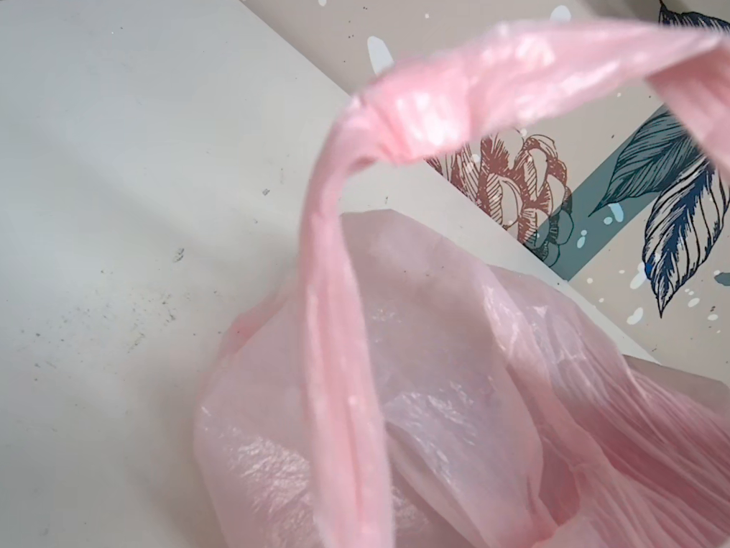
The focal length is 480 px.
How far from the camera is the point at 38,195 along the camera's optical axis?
261 mm

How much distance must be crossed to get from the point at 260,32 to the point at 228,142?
0.22m

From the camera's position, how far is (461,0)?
0.55 m

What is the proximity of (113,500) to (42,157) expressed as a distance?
18.7cm

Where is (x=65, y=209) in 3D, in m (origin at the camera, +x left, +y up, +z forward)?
(0.160, 0.031, 0.265)

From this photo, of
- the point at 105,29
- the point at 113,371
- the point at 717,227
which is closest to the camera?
the point at 113,371

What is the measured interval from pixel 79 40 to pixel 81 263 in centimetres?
19.6

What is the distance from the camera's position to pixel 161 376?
0.777 feet

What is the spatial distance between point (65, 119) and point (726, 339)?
32.54 inches

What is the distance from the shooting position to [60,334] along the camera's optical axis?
221 mm

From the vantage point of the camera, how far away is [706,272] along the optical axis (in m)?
0.65

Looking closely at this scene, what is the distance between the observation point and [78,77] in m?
0.34

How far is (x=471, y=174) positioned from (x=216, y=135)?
36.0cm

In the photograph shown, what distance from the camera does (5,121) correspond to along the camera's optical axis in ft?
0.92

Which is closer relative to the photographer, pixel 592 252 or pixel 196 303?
pixel 196 303

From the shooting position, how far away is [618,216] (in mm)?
637

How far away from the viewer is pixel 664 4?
52.2 centimetres

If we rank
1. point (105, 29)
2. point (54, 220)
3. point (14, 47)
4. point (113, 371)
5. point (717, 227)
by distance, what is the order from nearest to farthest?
1. point (113, 371)
2. point (54, 220)
3. point (14, 47)
4. point (105, 29)
5. point (717, 227)

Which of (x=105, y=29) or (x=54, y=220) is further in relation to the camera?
(x=105, y=29)

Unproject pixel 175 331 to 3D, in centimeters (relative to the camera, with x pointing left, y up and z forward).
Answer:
(10.0, -3.0, 25.7)

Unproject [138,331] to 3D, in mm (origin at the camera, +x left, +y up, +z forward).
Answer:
(114, -28, 245)
